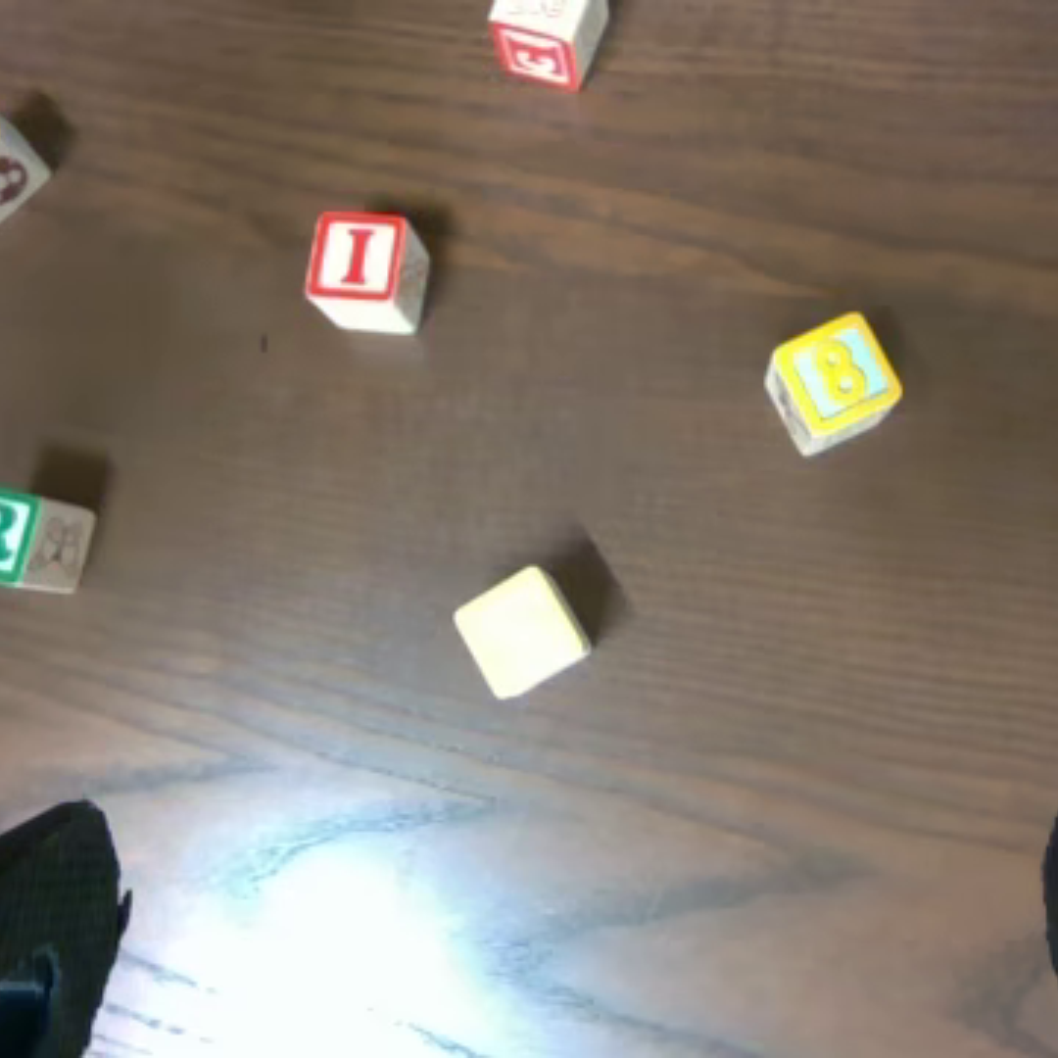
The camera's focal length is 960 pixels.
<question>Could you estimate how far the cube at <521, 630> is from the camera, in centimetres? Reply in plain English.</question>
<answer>Looking through the camera, the cube at <521, 630> is about 28.4 cm away.</answer>
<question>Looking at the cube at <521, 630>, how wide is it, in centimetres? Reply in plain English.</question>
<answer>Edge to edge, the cube at <521, 630> spans 3.2 cm.</answer>
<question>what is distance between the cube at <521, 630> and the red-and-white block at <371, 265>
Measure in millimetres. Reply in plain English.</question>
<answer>The vector from the cube at <521, 630> to the red-and-white block at <371, 265> has a length of 127 mm.</answer>
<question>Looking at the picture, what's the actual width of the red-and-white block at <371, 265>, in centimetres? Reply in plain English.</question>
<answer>A grasp on the red-and-white block at <371, 265> requires a jaw opening of about 3.8 cm.</answer>
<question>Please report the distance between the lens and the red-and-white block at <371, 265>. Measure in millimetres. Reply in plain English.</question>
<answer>Measured from the camera, the red-and-white block at <371, 265> is 306 mm away.</answer>
